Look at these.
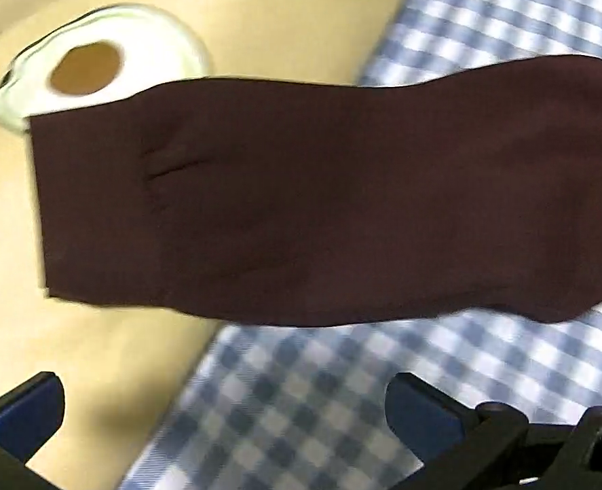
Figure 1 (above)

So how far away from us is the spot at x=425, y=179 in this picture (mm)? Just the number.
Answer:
311
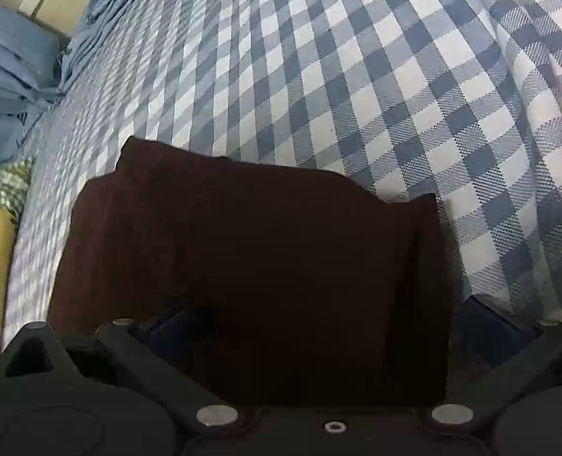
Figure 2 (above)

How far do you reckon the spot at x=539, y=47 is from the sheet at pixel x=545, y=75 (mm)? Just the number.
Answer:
17
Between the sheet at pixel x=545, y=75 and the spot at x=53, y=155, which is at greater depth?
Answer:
spot at x=53, y=155
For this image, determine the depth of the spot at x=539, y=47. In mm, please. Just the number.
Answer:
138
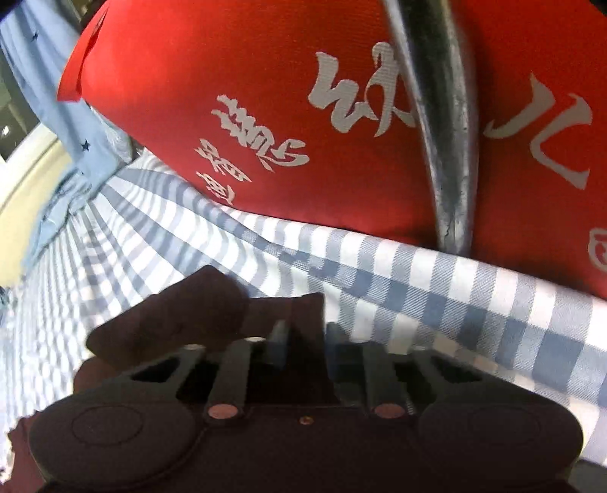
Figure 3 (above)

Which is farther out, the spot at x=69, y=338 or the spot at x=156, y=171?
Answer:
spot at x=156, y=171
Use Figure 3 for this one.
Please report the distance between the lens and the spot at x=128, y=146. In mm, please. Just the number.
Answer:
623
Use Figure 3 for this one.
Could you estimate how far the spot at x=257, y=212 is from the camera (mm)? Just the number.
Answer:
208
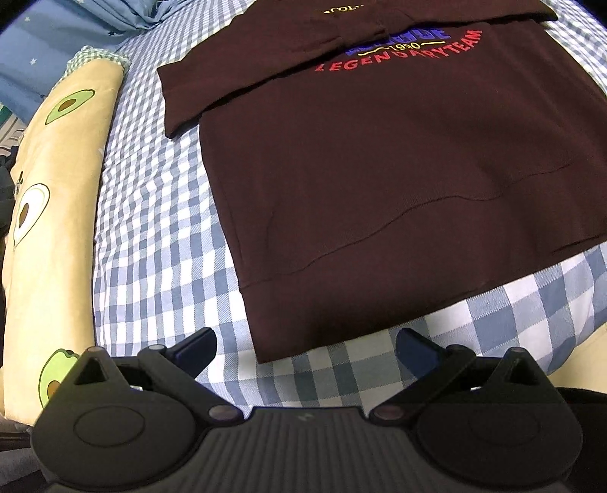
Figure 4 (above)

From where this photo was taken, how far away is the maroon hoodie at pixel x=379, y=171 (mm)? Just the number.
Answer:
210
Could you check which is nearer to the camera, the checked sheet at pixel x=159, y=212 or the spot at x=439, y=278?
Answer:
spot at x=439, y=278
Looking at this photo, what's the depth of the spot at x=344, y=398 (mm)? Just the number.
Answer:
188
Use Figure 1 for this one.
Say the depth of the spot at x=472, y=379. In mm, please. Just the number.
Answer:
270
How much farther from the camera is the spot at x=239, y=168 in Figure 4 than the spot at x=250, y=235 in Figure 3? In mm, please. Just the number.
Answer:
70
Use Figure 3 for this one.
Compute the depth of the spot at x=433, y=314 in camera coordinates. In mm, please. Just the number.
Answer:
128
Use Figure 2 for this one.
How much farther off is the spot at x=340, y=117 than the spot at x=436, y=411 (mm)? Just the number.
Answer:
174
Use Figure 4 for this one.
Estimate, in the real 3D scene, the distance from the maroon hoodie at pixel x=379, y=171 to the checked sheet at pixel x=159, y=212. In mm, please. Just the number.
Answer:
263
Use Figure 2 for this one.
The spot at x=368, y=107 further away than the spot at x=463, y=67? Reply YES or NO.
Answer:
YES
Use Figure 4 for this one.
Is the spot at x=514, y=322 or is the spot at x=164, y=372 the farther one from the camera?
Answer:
spot at x=514, y=322
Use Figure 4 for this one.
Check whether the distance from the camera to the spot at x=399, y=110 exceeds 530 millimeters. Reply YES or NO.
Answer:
NO
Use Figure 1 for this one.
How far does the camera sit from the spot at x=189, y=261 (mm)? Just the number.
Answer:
252
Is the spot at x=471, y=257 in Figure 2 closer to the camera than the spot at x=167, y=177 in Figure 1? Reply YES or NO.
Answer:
YES
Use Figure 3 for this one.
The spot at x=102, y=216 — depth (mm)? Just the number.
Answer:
421
